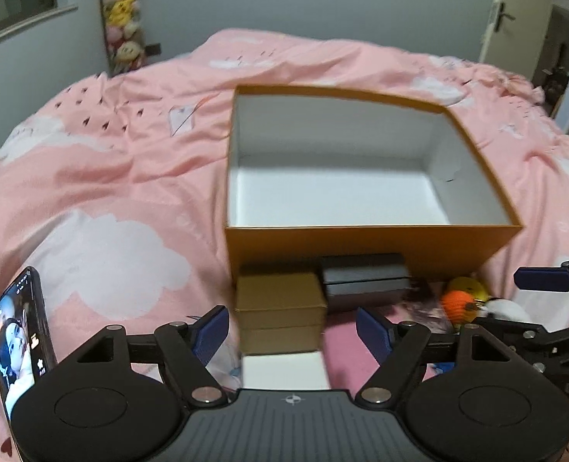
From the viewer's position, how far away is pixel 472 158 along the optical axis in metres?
0.300

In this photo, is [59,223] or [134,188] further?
[134,188]

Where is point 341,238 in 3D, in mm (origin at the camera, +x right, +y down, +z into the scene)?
(43, 5, 217)

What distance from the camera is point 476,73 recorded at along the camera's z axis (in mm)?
851

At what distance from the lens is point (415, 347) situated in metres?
0.079

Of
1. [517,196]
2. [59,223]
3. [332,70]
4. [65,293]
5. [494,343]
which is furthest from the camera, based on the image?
[332,70]

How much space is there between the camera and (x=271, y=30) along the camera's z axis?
5.313ft

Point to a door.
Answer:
(500, 19)

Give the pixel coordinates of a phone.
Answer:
(17, 339)

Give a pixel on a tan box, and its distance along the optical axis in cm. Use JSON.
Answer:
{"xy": [279, 296], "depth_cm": 19.6}

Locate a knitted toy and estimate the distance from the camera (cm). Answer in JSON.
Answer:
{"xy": [461, 296], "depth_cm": 25.1}

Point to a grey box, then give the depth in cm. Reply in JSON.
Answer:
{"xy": [364, 281], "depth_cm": 22.3}

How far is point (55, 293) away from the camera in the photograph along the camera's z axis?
14.9 centimetres

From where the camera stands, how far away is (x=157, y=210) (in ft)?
0.840

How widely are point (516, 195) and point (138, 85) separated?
0.690 meters

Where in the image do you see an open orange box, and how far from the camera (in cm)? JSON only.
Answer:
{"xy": [369, 242], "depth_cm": 22.7}

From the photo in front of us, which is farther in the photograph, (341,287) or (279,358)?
(341,287)

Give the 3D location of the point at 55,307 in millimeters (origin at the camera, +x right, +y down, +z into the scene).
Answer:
(-152, 48, 141)

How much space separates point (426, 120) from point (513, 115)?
68.9 centimetres

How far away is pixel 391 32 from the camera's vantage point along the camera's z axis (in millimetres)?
1556

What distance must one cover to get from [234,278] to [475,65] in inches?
53.29

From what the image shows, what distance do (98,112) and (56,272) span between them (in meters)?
0.375

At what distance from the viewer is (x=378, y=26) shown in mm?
1537
